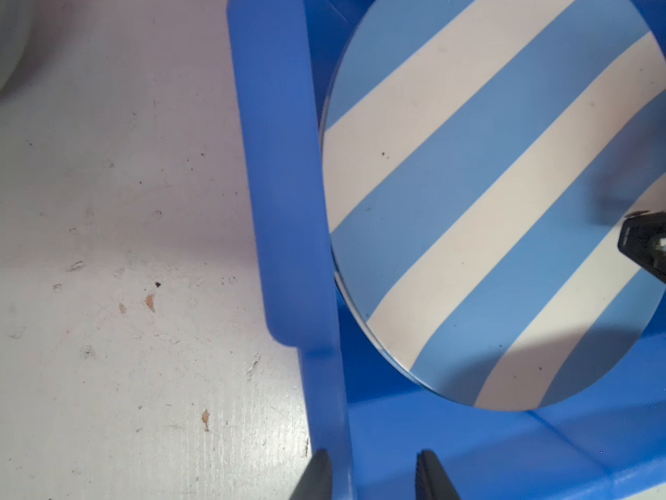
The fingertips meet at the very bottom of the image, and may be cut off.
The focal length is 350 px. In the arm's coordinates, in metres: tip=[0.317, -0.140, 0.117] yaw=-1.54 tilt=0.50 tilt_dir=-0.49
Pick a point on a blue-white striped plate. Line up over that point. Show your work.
Blue-white striped plate: at (504, 134)
Where the gripper would land: (363, 458)
Error right in the picture ≈ 0.080 m
Error up in the picture ≈ 0.110 m
Picture right, in the arm's axes = (cos(yaw), sin(yaw)) = (cos(-1.54), sin(-1.54)) = (0.031, -1.000)
Picture up, in the arm's axes = (-sin(yaw), cos(yaw)) = (1.000, 0.031)
Move = error right × picture right + error up × picture up = 0.080 × (0.031, -1.000) + 0.110 × (1.000, 0.031) = (0.112, -0.077) m
Target = tip + move = (0.317, -0.140) + (0.112, -0.077) = (0.429, -0.217) m
Length of the move = √(0.112² + (-0.077)²) = 0.136 m
Lined up before the move (within 0.02 m)? 0.136 ≥ 0.02, so no
